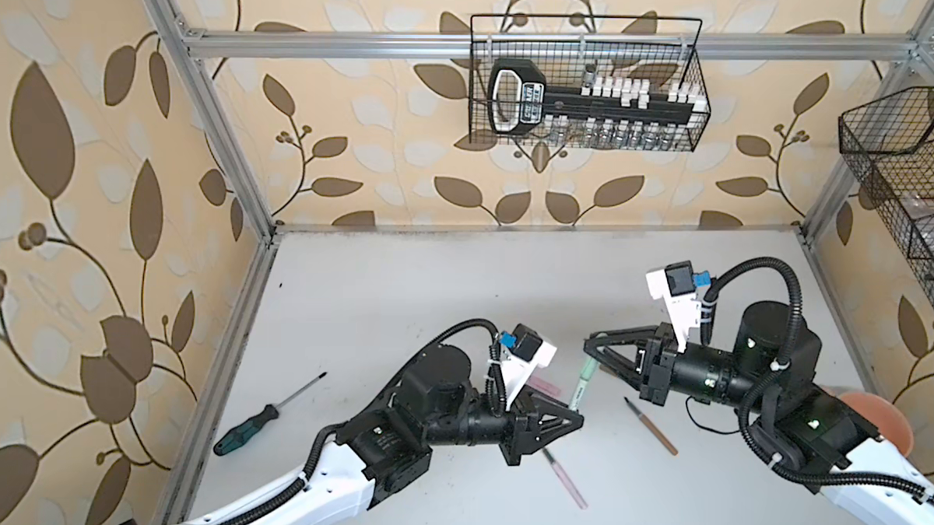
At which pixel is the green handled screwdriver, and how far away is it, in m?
(252, 427), 0.920 m
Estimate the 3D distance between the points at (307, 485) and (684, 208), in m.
0.967
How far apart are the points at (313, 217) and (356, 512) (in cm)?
82.9
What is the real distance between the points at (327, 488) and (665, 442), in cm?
58.2
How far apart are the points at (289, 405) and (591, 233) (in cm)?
68.2
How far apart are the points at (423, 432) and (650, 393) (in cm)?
23.8
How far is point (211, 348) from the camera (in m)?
1.076
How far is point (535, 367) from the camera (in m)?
0.637
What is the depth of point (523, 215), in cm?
123.8
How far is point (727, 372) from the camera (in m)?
0.590
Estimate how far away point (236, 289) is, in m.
1.176
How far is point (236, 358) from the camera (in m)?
1.054
